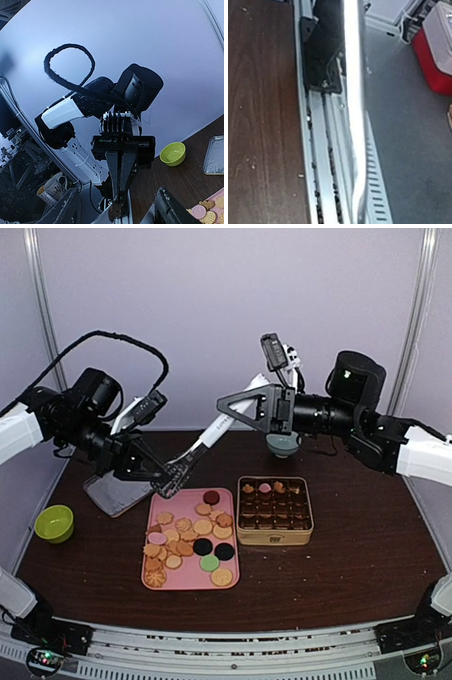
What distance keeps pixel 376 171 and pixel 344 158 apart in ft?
0.184

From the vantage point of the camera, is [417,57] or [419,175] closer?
[419,175]

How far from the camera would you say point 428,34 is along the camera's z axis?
79.9cm

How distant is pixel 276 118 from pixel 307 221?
0.543 ft

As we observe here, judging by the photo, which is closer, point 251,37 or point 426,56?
point 251,37

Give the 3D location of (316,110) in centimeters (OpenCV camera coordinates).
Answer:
(-3.8, -0.2, 58.7)

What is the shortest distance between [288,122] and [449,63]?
37.1cm

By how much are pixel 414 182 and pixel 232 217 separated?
0.305 m

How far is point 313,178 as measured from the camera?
50.0cm

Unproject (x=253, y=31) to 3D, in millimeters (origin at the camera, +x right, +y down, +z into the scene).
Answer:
(-160, -146, 639)

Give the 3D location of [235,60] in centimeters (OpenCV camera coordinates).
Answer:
(-17.3, -8.4, 57.4)

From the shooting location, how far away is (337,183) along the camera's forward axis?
51.5 cm

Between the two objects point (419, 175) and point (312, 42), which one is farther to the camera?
point (312, 42)

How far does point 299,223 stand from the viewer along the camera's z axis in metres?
0.446

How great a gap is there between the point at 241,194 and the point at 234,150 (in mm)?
65

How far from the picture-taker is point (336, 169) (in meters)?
0.529

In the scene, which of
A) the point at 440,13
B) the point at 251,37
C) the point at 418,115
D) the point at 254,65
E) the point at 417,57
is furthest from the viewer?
the point at 417,57

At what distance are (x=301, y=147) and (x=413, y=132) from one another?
0.237m

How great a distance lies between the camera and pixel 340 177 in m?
0.523

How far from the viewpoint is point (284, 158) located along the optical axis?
19.72 inches

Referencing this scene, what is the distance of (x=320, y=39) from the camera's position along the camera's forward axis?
2.115ft

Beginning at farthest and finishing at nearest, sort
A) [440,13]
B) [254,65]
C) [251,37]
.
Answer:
[440,13] > [251,37] > [254,65]

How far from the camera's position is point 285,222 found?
43.8cm
